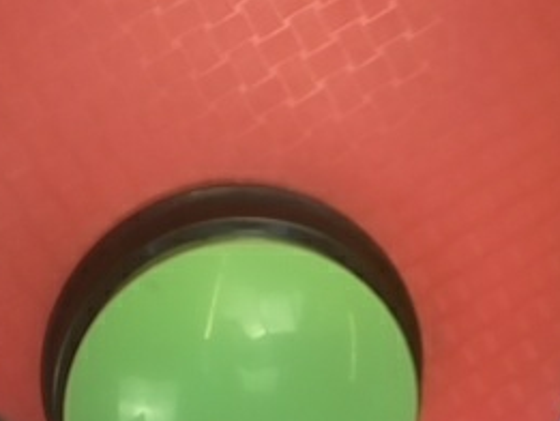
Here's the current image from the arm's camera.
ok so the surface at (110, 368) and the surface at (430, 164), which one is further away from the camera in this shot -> surface at (430, 164)
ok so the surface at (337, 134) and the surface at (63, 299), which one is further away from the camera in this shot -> surface at (337, 134)
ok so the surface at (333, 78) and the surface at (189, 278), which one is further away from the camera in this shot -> surface at (333, 78)
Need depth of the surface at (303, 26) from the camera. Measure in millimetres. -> 167
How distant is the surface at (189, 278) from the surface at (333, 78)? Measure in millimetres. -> 65
